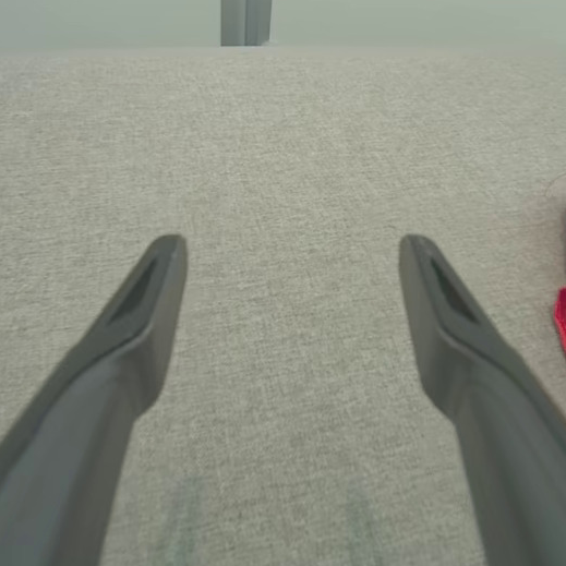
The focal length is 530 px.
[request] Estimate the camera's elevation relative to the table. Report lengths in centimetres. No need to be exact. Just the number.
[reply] 15
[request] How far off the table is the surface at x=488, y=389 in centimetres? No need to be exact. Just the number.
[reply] 9
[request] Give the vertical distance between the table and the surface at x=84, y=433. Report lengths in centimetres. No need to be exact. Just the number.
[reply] 9
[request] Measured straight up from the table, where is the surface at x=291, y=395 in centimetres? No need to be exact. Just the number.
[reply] 0
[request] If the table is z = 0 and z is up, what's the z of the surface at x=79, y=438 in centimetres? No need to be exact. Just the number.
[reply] 9
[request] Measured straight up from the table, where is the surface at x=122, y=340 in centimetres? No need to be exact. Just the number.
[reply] 9
